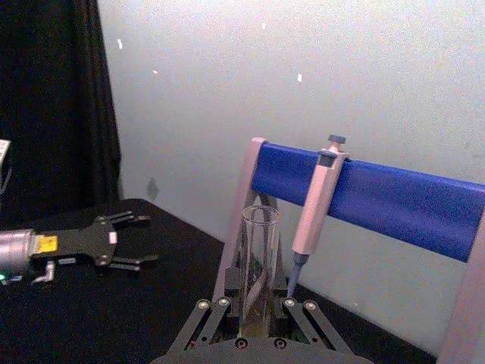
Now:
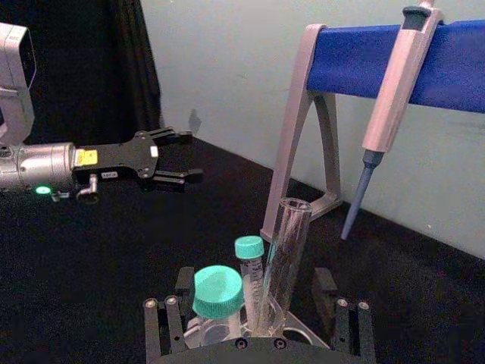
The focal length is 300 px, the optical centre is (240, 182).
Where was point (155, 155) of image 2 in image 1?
[114, 241]
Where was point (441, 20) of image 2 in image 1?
[346, 158]
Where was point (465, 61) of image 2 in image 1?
[363, 191]
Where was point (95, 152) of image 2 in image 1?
[54, 238]
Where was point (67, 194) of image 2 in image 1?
[19, 277]
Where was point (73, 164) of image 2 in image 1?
[31, 251]
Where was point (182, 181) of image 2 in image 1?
[137, 268]
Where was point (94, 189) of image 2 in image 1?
[50, 277]
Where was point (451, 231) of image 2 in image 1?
[373, 310]
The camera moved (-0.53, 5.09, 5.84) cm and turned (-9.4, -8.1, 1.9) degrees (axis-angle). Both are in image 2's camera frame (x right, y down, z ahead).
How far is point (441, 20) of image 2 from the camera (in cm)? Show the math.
Match in image 1: (346, 158)
Lens distortion: small
With the camera's turn undone = (346, 158) rotated by (9.4, 8.1, -1.9) degrees = (399, 99)
Shift in y = 99 - 20 = 79 px
Pixels from centre = 99 - 182 = -83 px
Depth = (focal length * move down - pixels from centre * move ahead) / shift = (300 * 5.09 - (-83) * 5.84) / 79 = (1527 - (-484.72)) / 79 = 2011.72 / 79 = 25.5 cm
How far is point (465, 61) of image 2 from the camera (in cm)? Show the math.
Match in image 1: (363, 191)
Lens distortion: small
With the camera's turn undone = (363, 191) rotated by (9.4, 8.1, -1.9) degrees = (417, 135)
Shift in y = 135 - 61 = 74 px
Pixels from centre = 135 - 182 = -47 px
Depth = (focal length * move down - pixels from centre * move ahead) / shift = (300 * 5.09 - (-47) * 5.84) / 74 = (1527 - (-274.48)) / 74 = 1801.48 / 74 = 24.3 cm
